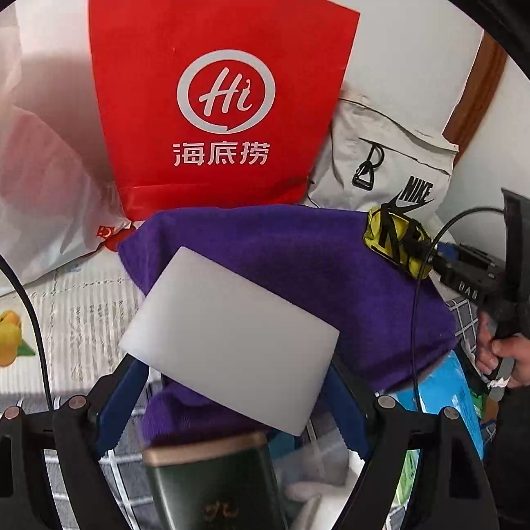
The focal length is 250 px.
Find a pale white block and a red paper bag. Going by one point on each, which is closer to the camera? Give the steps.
Pale white block: pixel (230, 348), depth ≈ 9.2 cm
Red paper bag: pixel (219, 102), depth ≈ 17.6 cm
Comparison: 9.2 < 17.6
Closer to the camera: pale white block
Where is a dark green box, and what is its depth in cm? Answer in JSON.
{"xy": [215, 487], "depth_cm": 11.2}
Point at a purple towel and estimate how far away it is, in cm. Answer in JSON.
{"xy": [317, 286], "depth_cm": 26.0}
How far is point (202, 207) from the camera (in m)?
0.257
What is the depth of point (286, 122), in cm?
20.2
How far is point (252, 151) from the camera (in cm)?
22.6
